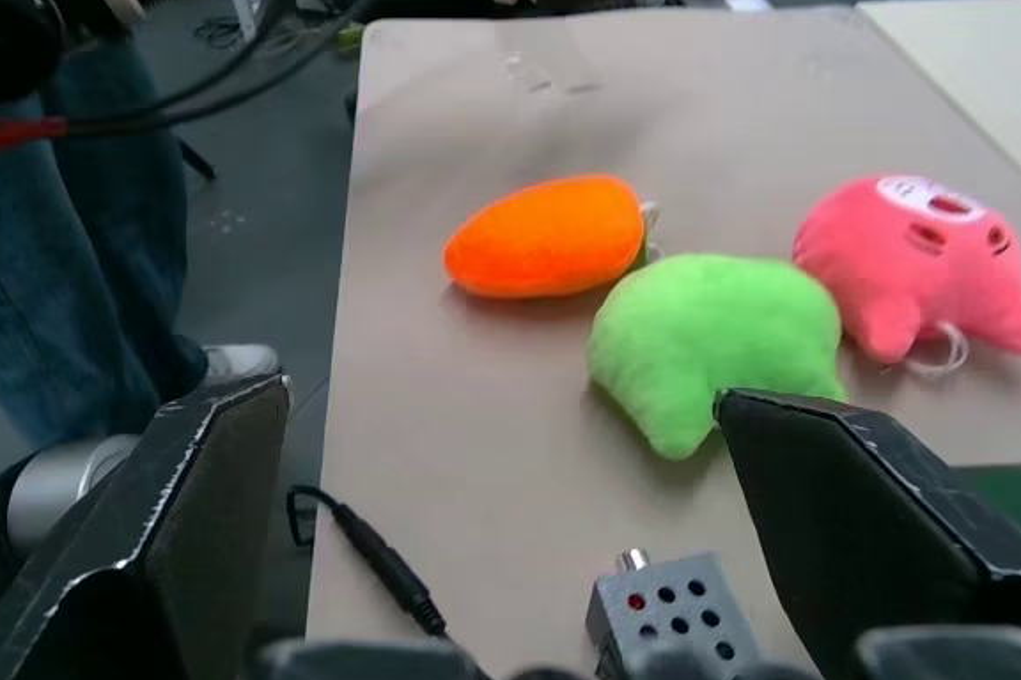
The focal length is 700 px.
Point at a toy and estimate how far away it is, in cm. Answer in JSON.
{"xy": [545, 236], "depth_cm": 31.4}
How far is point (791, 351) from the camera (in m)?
0.256
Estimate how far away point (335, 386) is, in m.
0.309
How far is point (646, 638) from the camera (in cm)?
20.4
